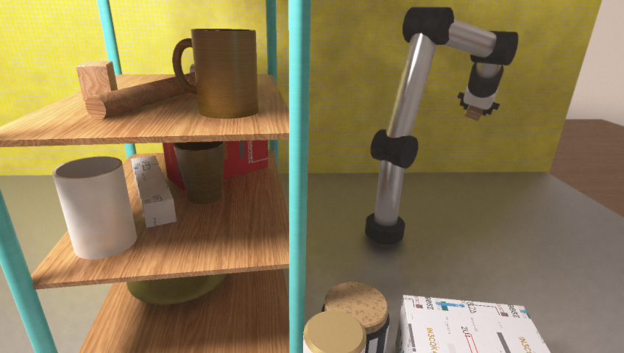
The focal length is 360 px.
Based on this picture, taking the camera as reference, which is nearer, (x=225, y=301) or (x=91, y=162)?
(x=91, y=162)

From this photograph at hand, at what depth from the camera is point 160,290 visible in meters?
0.592

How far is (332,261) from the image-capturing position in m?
0.691

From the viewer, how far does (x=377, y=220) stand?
0.753 metres

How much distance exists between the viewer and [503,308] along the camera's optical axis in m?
0.463

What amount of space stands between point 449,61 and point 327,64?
0.331 m

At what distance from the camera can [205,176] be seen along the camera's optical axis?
526 mm

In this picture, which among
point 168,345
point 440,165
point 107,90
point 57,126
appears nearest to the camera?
point 57,126

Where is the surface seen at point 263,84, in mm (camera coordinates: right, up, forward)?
(-81, 155, 612)

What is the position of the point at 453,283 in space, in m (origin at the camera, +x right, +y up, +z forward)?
(0.249, -0.188, 0.641)

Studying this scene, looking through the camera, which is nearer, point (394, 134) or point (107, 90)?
point (107, 90)

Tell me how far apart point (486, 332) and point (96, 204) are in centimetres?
46.5

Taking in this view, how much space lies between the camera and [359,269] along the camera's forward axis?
2.200 feet

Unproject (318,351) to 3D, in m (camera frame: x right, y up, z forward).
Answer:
(0.007, -0.173, 0.360)

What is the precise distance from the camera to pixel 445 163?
3.606 ft

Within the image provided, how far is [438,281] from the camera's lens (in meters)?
0.645

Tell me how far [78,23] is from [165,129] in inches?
29.08

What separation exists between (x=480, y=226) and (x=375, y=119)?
0.398m

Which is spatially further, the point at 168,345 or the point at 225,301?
the point at 225,301

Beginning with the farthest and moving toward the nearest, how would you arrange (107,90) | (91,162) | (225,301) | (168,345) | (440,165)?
(440,165) > (225,301) > (168,345) > (107,90) > (91,162)

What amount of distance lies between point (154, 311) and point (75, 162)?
0.260 metres

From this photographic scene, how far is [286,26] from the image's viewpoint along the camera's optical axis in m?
0.914

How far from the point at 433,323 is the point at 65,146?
102.4cm
